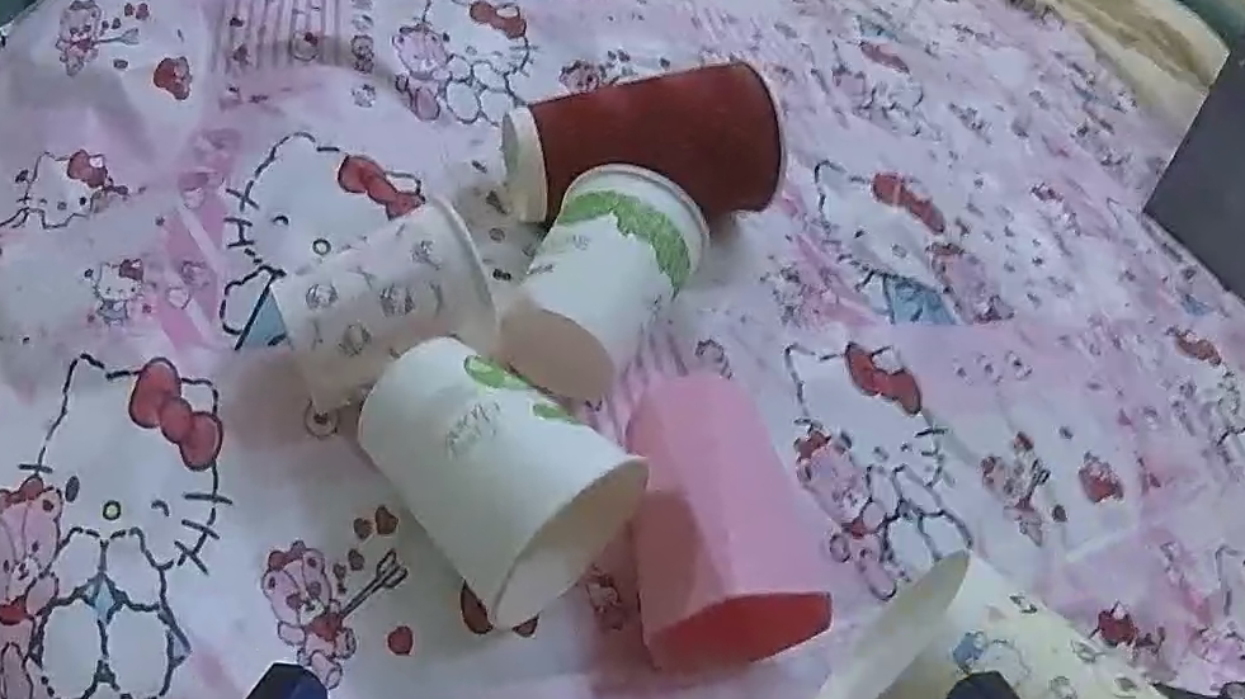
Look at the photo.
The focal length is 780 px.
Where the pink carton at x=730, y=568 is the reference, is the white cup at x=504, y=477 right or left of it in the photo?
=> left
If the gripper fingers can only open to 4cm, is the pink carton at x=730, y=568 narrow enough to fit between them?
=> no
